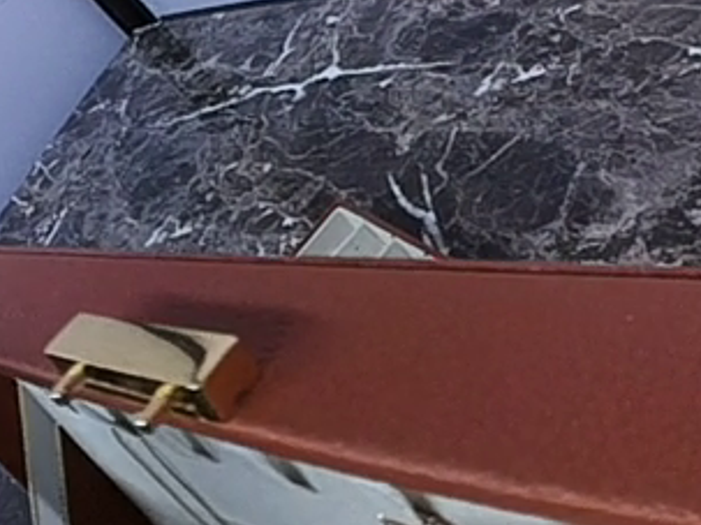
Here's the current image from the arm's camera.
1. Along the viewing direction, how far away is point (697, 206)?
Roughly 324 mm.
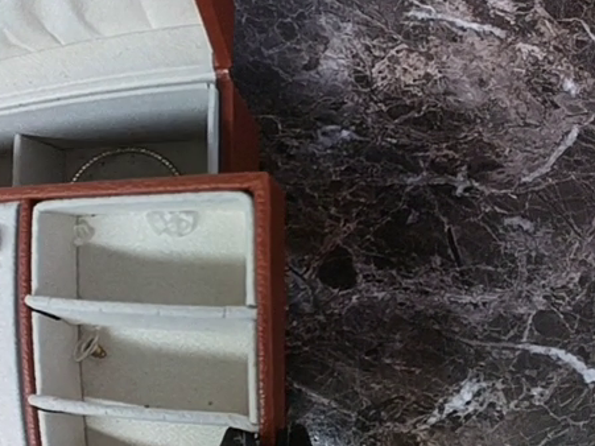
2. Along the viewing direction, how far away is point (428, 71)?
Roughly 185 mm.
